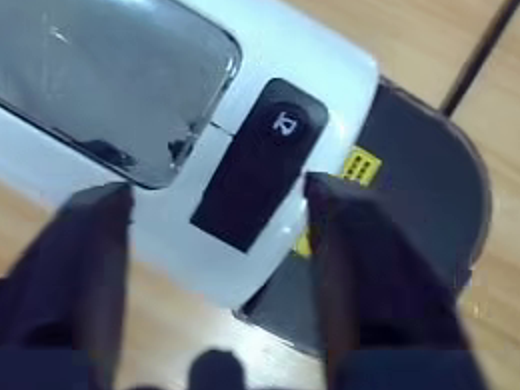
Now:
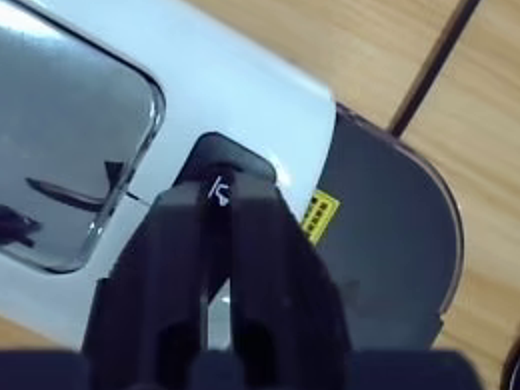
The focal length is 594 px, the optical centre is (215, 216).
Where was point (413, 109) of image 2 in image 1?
[453, 105]
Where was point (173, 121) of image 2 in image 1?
[247, 68]
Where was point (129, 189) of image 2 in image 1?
[212, 119]
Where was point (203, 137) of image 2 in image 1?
[270, 81]
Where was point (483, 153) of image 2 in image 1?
[519, 151]
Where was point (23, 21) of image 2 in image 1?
out of view
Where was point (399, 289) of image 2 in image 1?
[432, 239]
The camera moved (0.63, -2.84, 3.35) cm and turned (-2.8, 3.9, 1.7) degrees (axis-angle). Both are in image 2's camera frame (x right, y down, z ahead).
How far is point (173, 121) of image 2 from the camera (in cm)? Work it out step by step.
In image 1: (247, 68)
Lens distortion: small
With the camera's turn undone = (247, 68) rotated by (2.8, -3.9, -1.7) degrees = (202, 37)
Parallax in y = 37 - 121 = -84 px
Pixels from centre = 37 - 216 = -179 px
Depth = (focal length · move down - pixels from centre · move ahead) / parallax = (594 · (-2.84) - (-179) · 3.35) / (-84) = (-1686.96 - (-599.65)) / (-84) = -1087.31 / (-84) = 12.9 cm
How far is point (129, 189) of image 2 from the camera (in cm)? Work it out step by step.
In image 1: (212, 119)
Lens distortion: small
With the camera's turn undone = (212, 119) rotated by (2.8, -3.9, -1.7) degrees = (168, 89)
Parallax in y = 89 - 189 = -100 px
Pixels from centre = 89 - 216 = -127 px
Depth = (focal length · move down - pixels from centre · move ahead) / parallax = (594 · (-2.84) - (-127) · 3.35) / (-100) = (-1686.96 - (-425.45)) / (-100) = -1261.51 / (-100) = 12.6 cm
